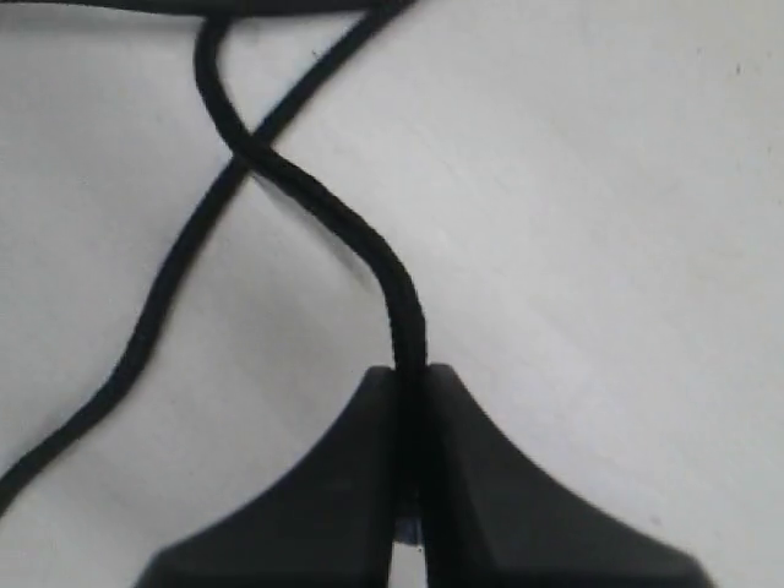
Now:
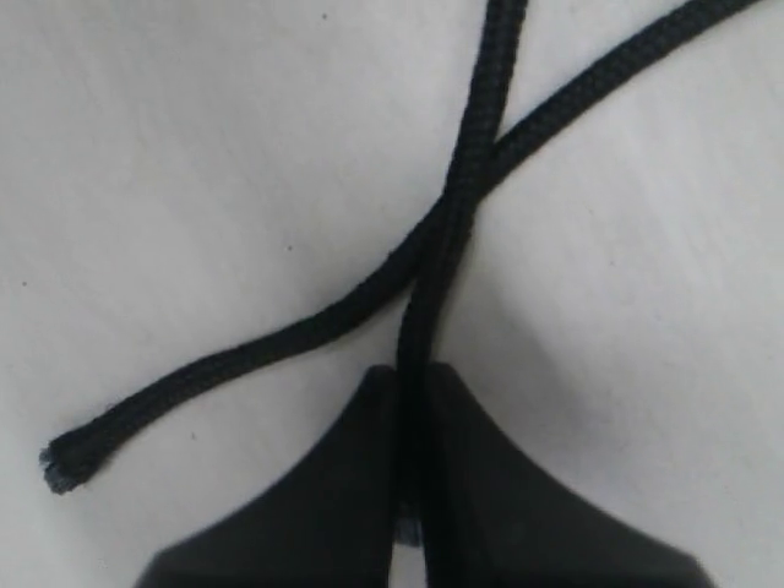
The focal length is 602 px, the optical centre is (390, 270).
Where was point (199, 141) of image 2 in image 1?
out of view
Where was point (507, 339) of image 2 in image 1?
[172, 336]
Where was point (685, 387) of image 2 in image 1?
[287, 338]
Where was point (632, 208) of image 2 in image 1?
[228, 239]
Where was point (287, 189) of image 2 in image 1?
out of view
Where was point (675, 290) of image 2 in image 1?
[266, 282]
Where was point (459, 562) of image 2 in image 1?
on the gripper
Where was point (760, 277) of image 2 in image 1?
[311, 263]
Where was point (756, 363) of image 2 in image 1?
[323, 313]
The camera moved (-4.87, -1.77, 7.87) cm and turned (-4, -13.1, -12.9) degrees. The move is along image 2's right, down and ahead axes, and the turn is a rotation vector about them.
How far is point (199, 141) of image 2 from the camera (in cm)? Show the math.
Match in image 1: out of view, so can't triangulate
Depth by eye ≈ 12.5 cm
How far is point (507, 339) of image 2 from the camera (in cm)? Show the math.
Match in image 1: (172, 336)
Lens distortion: small
Without the rotation = (172, 336) rotated by (4, 13.1, 12.9) degrees = (314, 259)
Disparity in x = 314 - 507 = -193 px
Pixels from centre = 314 - 390 = -76 px
Depth = (focal length × move right - pixels from centre × move ahead) / disparity = (602 × (-4.87) - (-76) × 7.87) / (-193) = (-2931.74 - (-598.12)) / (-193) = -2333.62 / (-193) = 12.1 cm
